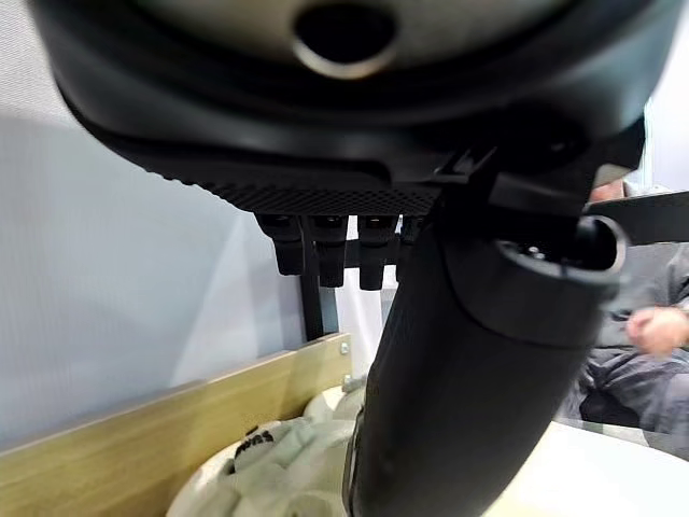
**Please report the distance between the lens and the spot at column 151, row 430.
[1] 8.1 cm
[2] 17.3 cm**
[2]

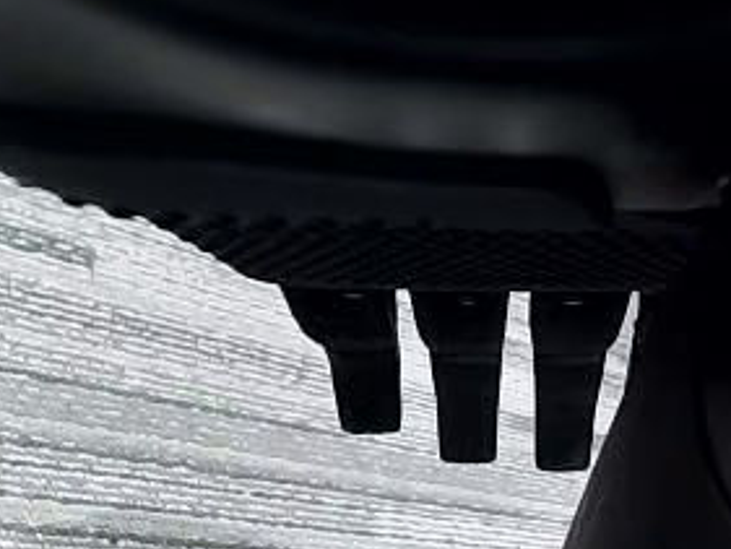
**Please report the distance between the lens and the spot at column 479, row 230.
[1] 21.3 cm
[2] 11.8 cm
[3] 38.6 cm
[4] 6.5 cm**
[4]

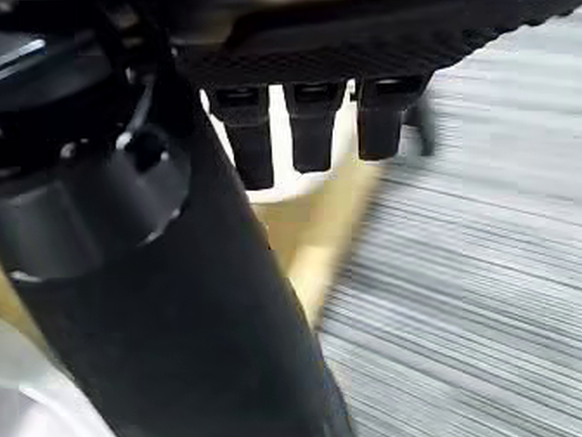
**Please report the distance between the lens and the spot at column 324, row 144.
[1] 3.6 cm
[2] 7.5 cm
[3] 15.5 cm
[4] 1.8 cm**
[3]

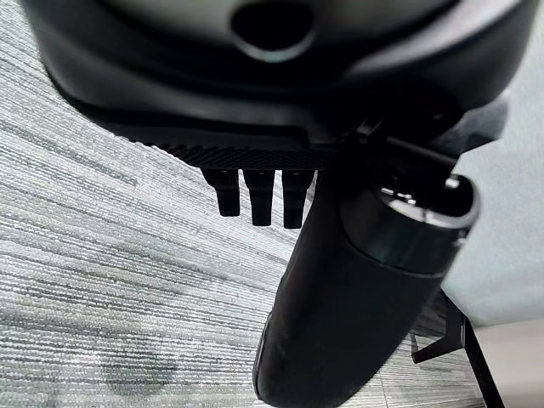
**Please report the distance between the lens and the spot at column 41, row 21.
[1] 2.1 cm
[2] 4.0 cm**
[2]

